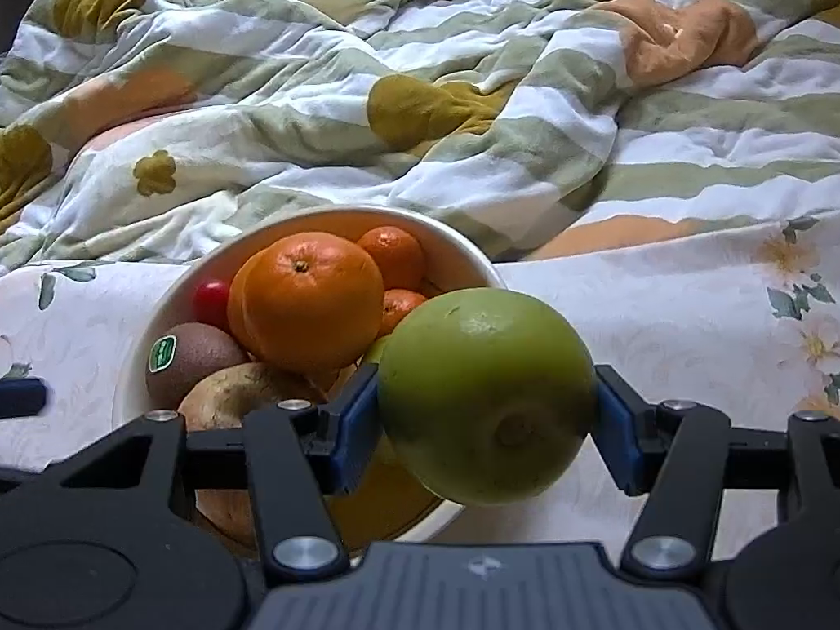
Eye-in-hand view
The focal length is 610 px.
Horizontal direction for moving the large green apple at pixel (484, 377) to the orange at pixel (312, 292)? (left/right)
left
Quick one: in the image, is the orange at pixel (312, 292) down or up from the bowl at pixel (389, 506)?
up
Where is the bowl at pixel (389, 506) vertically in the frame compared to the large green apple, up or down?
down
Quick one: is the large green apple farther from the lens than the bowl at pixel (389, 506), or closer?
closer
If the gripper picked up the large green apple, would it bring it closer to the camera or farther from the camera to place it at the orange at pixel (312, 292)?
farther
